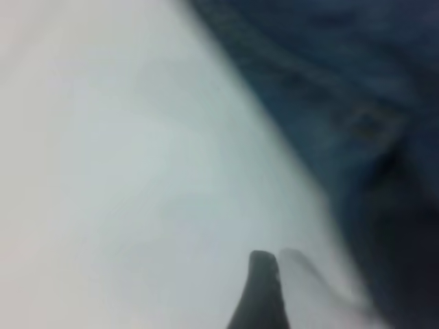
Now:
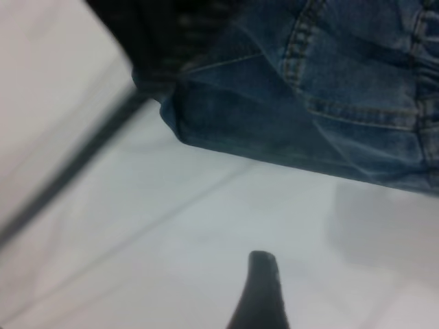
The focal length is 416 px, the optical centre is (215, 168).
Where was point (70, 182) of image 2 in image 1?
out of view
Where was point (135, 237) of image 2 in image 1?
out of view
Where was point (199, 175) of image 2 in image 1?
out of view
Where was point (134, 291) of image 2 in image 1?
out of view
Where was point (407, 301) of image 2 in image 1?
out of view
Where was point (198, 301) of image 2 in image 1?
out of view
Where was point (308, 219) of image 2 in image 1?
out of view
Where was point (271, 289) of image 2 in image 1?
on the gripper
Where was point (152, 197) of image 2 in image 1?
out of view
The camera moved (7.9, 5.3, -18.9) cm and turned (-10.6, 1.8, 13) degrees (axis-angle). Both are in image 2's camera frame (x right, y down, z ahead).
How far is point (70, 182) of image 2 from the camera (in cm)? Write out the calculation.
Match in image 1: out of view, so can't triangulate
Depth ≈ 38.5 cm
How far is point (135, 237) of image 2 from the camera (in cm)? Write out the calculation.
Match in image 1: out of view, so can't triangulate
Depth ≈ 36.4 cm
